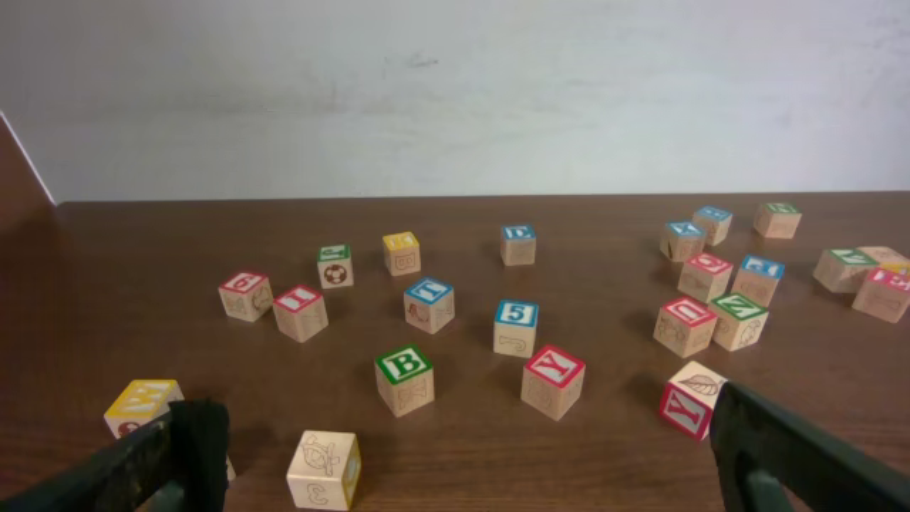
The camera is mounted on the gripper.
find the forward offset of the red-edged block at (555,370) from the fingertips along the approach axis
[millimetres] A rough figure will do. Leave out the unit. 165
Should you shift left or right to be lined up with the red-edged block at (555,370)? right
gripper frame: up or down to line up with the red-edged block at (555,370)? down
